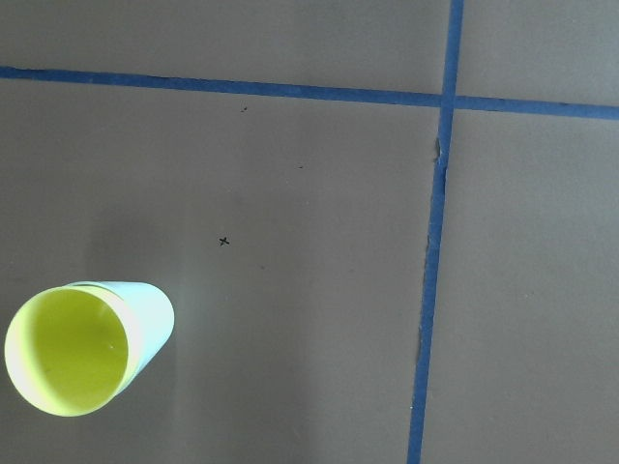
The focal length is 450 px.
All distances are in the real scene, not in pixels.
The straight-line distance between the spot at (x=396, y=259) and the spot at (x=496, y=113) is 13.6cm.
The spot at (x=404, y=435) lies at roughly 34.8cm from the camera.
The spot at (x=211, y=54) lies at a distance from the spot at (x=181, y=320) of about 21.4cm.
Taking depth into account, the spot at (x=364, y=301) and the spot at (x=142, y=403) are 19.7cm apart.
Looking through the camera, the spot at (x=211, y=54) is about 35.7cm away.
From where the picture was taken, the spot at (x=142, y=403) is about 36.0cm away.
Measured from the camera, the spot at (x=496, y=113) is 34.4cm away.
